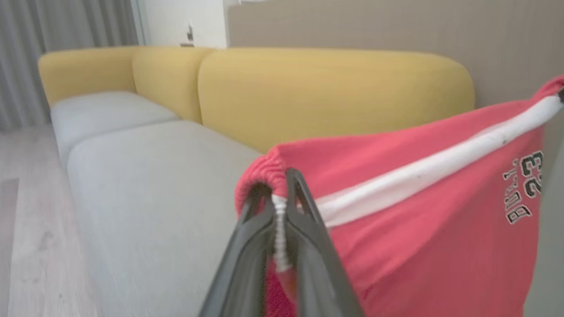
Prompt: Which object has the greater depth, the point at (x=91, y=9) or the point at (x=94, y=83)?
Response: The point at (x=91, y=9), by depth.

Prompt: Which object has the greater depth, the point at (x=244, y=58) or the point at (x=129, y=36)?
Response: The point at (x=129, y=36), by depth.

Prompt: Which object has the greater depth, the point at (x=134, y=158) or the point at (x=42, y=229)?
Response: The point at (x=42, y=229), by depth.

